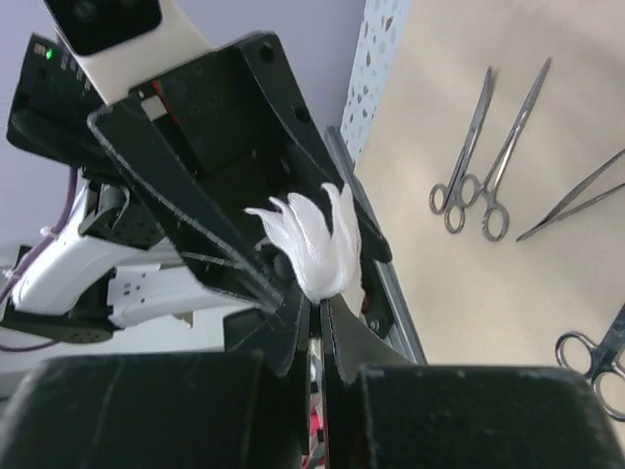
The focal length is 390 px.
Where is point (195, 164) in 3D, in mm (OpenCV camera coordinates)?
(-60, -37, 186)

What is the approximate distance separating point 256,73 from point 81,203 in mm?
238

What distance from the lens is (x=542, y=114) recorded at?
0.24m

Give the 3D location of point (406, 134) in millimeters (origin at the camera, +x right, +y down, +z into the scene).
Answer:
(93, -114, 413)

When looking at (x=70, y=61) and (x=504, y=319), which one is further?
(x=504, y=319)

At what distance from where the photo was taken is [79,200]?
13.31 inches

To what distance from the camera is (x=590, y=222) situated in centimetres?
20.9

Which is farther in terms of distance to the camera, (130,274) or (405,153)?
(130,274)

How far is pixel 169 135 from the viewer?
176 mm

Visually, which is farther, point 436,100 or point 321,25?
point 321,25

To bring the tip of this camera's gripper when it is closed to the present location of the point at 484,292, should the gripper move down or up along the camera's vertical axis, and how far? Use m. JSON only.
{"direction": "down", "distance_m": 0.023}

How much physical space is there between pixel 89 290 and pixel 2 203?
0.33 m

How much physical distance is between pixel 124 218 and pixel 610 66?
0.32 meters

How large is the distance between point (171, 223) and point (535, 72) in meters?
0.23

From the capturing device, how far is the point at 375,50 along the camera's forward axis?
0.48 m

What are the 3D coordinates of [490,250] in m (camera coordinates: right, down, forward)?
(0.130, 0.008, 0.292)

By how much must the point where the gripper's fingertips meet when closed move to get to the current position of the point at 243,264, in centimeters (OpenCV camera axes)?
(-3.1, -0.8, 1.3)

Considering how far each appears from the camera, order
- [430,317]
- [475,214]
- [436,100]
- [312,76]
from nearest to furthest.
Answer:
[475,214]
[436,100]
[430,317]
[312,76]

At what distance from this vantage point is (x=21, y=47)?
1.593 feet

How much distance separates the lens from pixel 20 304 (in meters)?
0.39

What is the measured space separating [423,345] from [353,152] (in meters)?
0.31

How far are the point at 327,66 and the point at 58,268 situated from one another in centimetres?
47.3

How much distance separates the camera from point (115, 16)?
0.16m

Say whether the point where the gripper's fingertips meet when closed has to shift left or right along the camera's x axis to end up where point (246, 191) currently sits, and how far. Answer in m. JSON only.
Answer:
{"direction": "left", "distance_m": 0.037}

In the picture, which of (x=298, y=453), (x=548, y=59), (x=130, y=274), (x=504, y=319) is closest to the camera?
(x=298, y=453)

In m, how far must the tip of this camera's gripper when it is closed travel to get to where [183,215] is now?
0.06

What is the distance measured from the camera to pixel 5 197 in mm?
618
